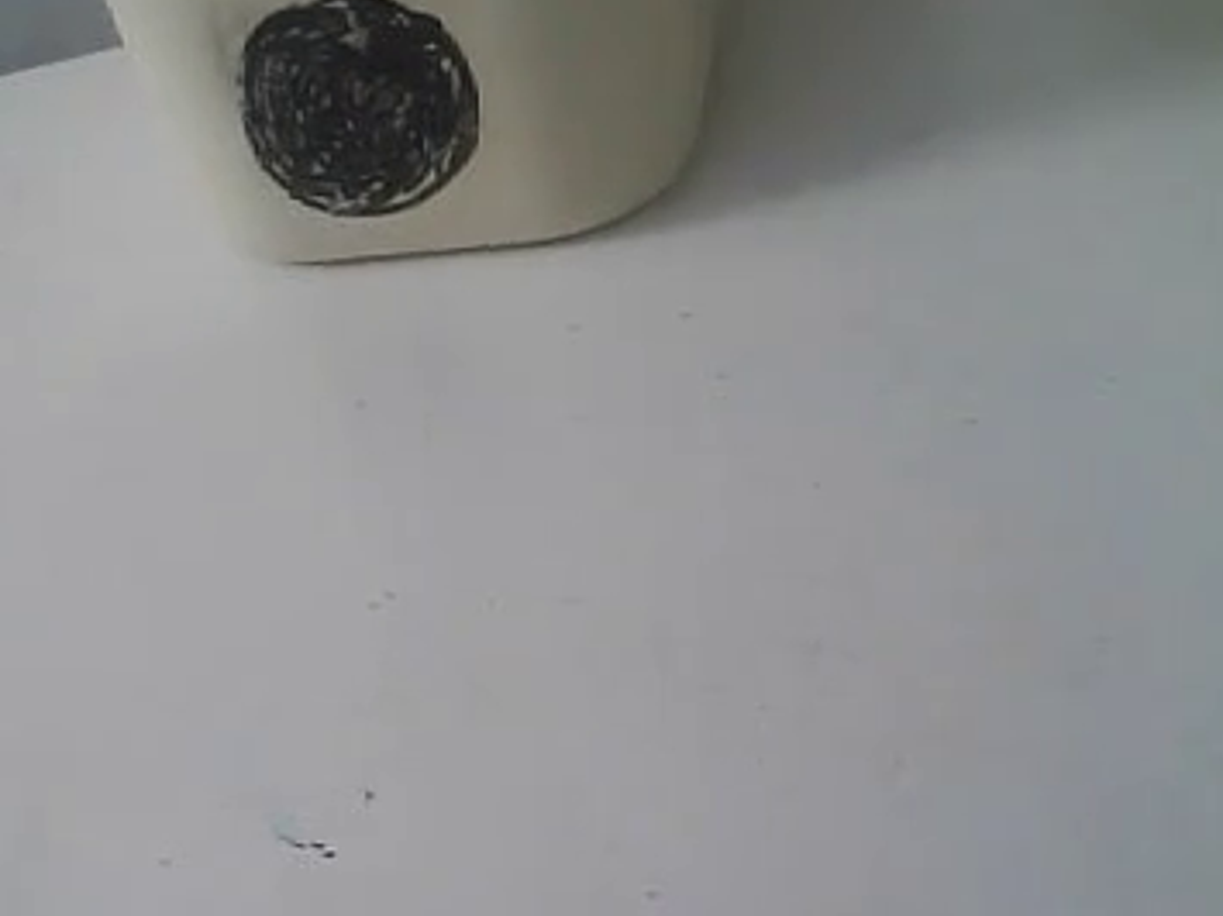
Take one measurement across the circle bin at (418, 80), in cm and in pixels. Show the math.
Physical size ≈ 15.4 cm
Opposite edges: (149, 82), (704, 82)
Size in pixels = 704 - 149 = 555 px
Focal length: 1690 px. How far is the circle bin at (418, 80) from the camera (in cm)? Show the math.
Distance = focal length × physical size / size in pixels = 1690 × 15.4 / 555 = 46.9 cm
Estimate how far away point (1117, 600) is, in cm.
33.0
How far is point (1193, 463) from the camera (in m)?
0.356
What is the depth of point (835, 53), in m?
0.539
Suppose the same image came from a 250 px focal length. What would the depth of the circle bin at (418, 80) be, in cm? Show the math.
Distance = focal length × physical size / size in pixels = 250 × 15.4 / 555 = 6.9 cm
